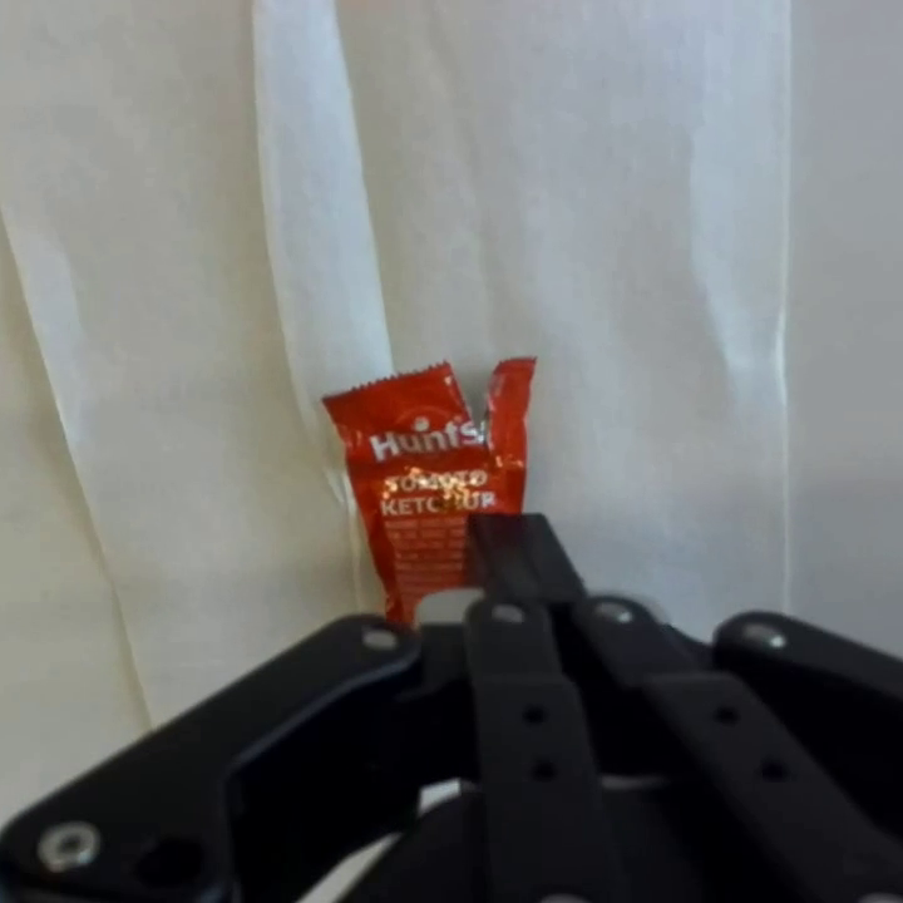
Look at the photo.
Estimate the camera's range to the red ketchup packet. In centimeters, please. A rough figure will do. 20 cm.
